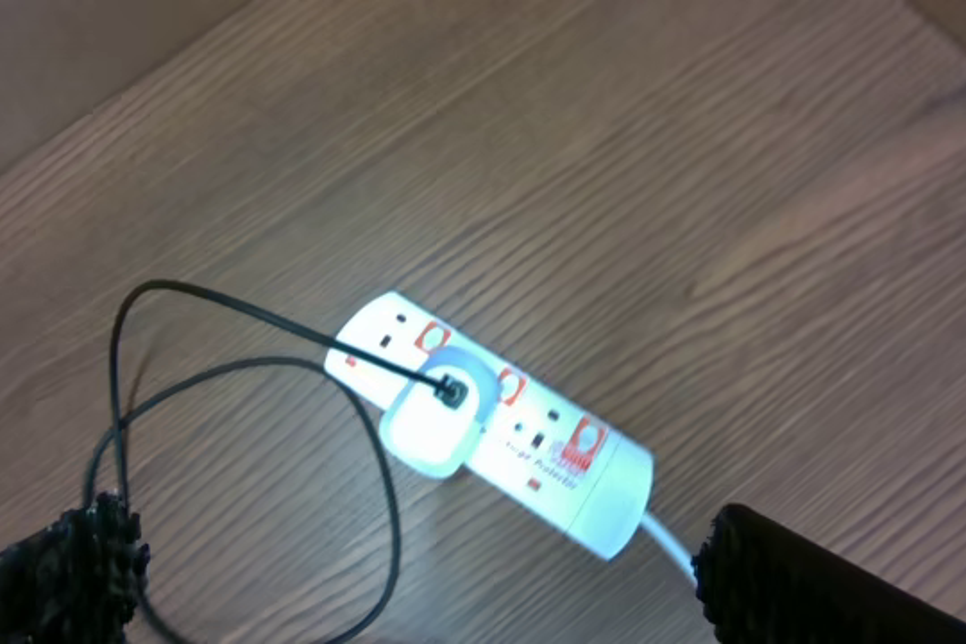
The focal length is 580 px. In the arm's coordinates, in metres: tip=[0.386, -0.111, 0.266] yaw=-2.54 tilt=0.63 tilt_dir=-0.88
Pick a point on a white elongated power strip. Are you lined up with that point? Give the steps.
White elongated power strip: at (553, 455)
Spot straight below the gripper: (460, 466)
Gap right in the picture ≈ 0.053 m
Gap up in the picture ≈ 0.005 m
Picture right, in the arm's axes = (cos(yaw), sin(yaw)) = (cos(-2.54), sin(-2.54)) = (-0.824, -0.566)
Picture up, in the arm's axes = (-sin(yaw), cos(yaw)) = (0.566, -0.824)
Move = gap right × picture right + gap up × picture up = 0.053 × (-0.824, -0.566) + 0.005 × (0.566, -0.824) = (-0.041, -0.034) m
Goal = tip + move = (0.386, -0.111) + (-0.041, -0.034) = (0.345, -0.145) m
Distance to move = √((-0.041)² + (-0.034)²) = 0.053 m
Lined up (within 0.02 m)? 0.053 ≥ 0.02, so no
